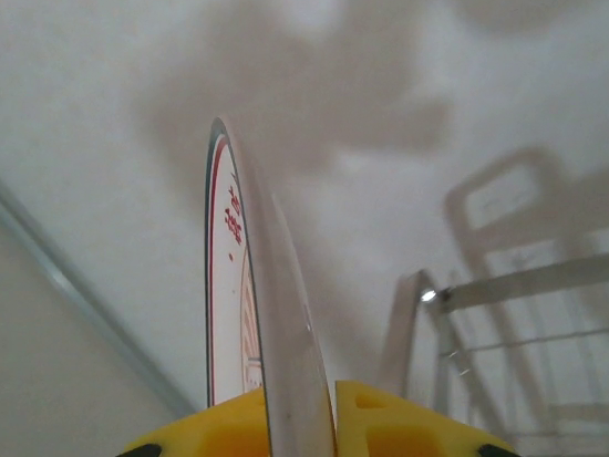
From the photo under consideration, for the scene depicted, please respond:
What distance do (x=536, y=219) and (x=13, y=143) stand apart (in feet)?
2.36

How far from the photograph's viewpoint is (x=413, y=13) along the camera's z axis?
1.193 feet

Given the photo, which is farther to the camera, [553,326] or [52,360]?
[52,360]

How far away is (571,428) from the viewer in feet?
1.91

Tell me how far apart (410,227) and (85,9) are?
0.43m

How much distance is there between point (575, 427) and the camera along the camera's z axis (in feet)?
1.90

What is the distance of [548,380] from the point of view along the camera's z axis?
550 millimetres

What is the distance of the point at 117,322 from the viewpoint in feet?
2.83

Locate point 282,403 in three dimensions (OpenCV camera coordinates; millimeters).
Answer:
(-3, 24, 60)

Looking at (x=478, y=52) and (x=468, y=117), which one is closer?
(x=478, y=52)

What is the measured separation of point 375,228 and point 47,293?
63.6 cm

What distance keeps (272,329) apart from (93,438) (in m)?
0.91

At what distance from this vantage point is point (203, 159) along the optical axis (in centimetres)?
53.9

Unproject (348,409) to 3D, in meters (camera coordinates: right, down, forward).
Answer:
(0.008, 0.031, 0.075)

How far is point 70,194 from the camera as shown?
68.0cm

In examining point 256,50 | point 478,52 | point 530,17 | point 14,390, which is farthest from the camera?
point 14,390

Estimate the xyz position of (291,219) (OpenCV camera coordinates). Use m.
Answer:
(-0.015, -0.011, 0.542)

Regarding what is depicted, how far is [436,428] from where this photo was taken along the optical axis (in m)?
0.07

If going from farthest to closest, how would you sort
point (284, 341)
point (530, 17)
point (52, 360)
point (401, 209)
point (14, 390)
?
point (52, 360) > point (14, 390) > point (401, 209) > point (530, 17) > point (284, 341)

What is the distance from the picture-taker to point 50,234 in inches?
30.33

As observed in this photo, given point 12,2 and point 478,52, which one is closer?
point 478,52

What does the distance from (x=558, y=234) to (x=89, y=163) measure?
0.60 m

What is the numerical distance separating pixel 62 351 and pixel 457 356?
2.285 ft
